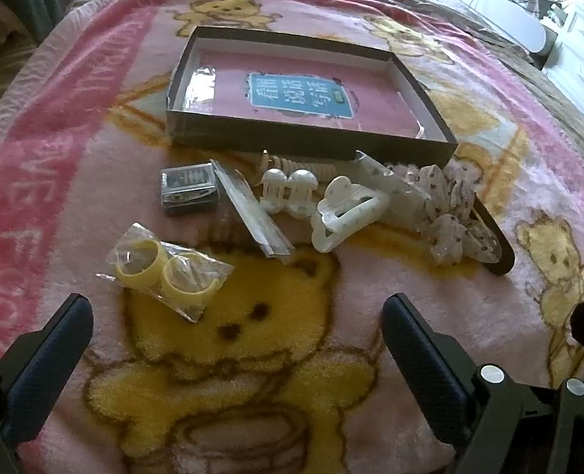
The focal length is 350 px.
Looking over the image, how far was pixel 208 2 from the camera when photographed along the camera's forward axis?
566mm

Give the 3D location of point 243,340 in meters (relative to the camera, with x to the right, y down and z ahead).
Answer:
(-0.028, 0.065, 0.212)

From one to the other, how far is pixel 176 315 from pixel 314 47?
0.42 metres

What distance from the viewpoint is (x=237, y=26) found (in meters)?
0.51

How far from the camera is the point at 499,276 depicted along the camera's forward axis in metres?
0.29

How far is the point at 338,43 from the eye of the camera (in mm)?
457

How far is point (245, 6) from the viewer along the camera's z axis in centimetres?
57.5

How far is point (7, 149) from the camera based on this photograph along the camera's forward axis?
266 mm

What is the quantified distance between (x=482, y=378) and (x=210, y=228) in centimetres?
21.9

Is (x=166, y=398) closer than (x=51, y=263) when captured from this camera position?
Yes

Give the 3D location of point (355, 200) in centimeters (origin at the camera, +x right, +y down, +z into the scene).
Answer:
(5.1, -2.8, 27.8)

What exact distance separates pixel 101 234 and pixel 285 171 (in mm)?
155

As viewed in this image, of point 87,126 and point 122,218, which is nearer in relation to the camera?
point 122,218

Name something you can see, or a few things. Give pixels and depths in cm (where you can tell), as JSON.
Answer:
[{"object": "shallow dark tray", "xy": [292, 131], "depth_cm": 30.8}, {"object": "dotted fabric bow", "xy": [453, 210], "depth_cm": 29.7}, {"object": "small dark box", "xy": [189, 189], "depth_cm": 25.4}, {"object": "pink bear-print blanket", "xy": [350, 294], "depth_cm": 24.6}, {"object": "clear flat packet", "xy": [251, 210]}]

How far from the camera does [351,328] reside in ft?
0.76

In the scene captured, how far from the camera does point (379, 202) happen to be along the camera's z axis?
0.28 metres

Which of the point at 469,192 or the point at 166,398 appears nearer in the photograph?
the point at 166,398

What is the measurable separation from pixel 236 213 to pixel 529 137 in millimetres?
538
